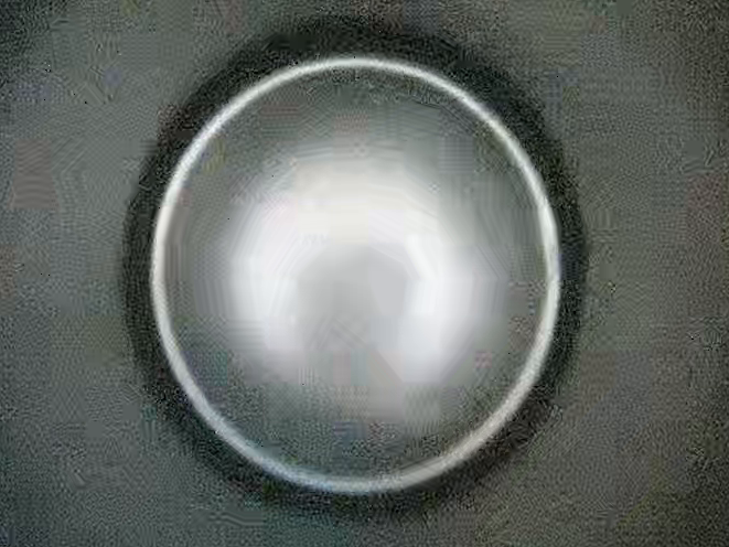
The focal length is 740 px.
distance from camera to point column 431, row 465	13 centimeters
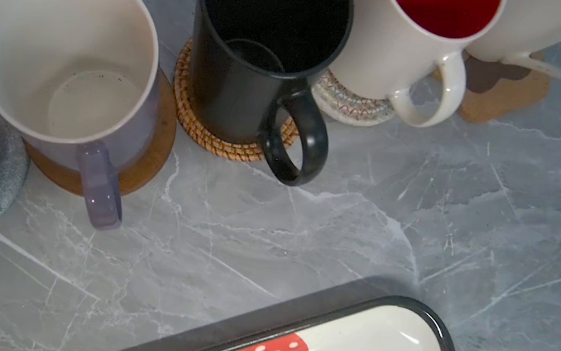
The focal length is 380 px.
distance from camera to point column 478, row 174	35 centimeters
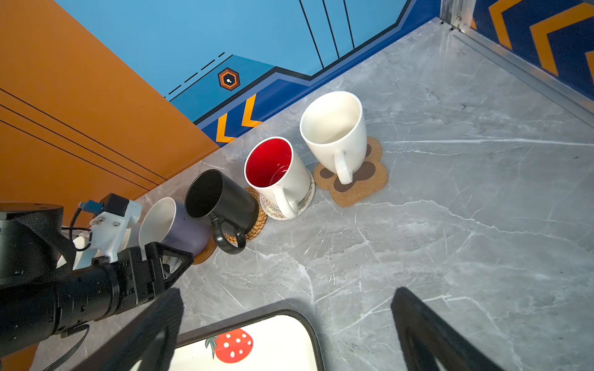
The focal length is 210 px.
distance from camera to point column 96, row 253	27 centimeters
